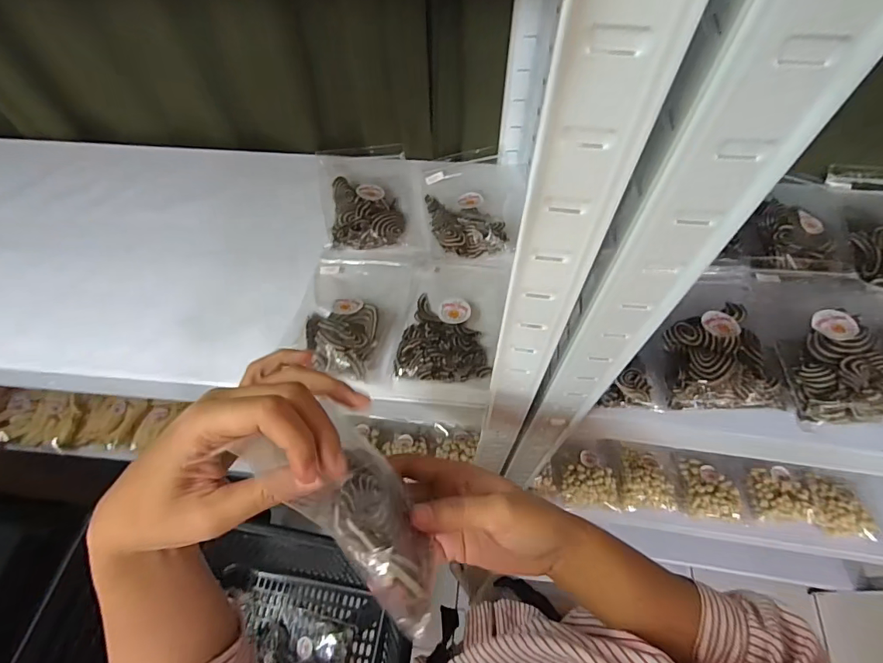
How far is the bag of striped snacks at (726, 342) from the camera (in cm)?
37.3
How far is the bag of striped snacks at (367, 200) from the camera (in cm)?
47.6
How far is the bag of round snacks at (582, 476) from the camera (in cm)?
71.9
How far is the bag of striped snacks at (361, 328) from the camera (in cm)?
40.3
